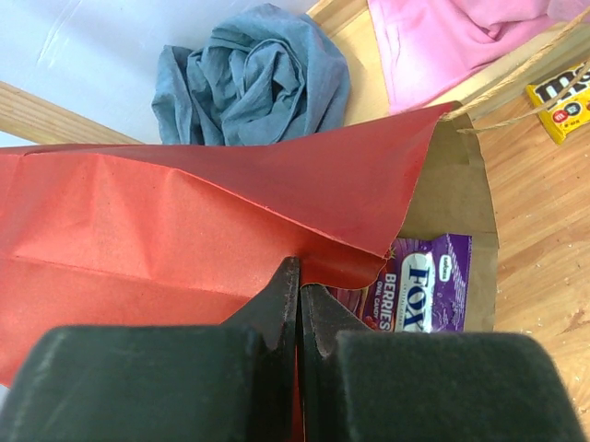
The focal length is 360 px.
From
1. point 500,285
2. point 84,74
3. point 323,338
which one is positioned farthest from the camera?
point 84,74

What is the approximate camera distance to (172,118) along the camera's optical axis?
0.443 metres

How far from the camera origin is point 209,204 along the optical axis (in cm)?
15.0

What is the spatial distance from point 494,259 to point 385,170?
21.9cm

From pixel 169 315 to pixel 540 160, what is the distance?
0.347 meters

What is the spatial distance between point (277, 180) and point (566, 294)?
28.8cm

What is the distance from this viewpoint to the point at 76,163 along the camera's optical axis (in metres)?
0.167

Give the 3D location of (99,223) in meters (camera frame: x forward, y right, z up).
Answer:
(0.163, -0.092, 0.000)

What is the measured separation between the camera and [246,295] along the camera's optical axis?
0.146m

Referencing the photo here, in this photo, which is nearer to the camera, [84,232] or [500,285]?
[84,232]

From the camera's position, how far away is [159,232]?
0.512ft

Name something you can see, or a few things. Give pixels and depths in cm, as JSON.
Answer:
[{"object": "hanging pink garment", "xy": [453, 42], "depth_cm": 37.8}, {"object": "blue-grey cloth", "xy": [248, 78], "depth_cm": 41.3}]

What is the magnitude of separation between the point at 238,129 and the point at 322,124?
0.104 meters

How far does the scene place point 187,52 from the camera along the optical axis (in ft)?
1.568

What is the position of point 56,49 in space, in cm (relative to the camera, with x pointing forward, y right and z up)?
(43.7, -30.0, 21.6)

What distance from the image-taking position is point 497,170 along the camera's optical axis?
0.351 metres

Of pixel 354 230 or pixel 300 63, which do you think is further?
pixel 300 63

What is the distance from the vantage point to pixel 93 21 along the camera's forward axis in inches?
16.86
